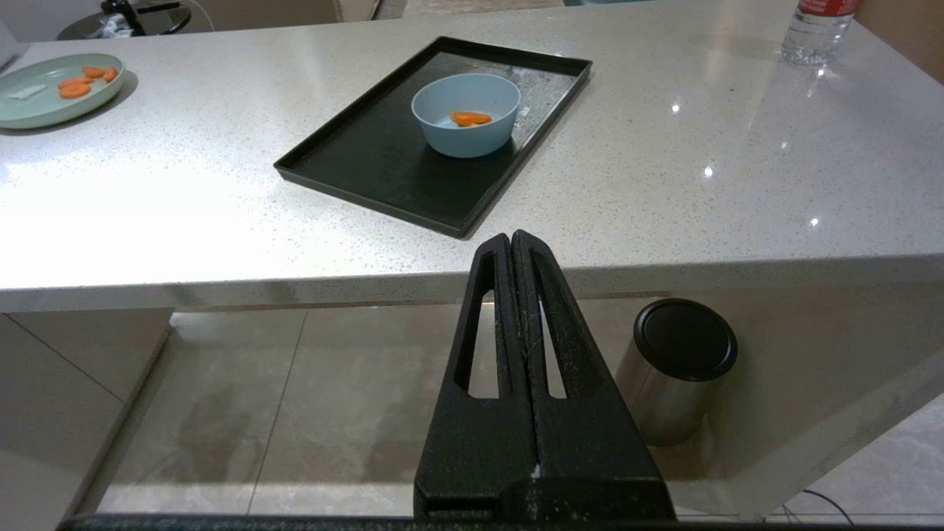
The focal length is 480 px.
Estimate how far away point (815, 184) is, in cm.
47.3
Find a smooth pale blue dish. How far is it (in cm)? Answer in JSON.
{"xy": [40, 111], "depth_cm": 64.2}
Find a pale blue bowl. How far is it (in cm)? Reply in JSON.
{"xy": [480, 93], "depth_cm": 56.8}
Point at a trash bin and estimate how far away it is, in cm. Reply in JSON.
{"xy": [680, 356], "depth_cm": 94.9}
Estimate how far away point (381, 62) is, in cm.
70.0
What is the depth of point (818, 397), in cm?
75.0
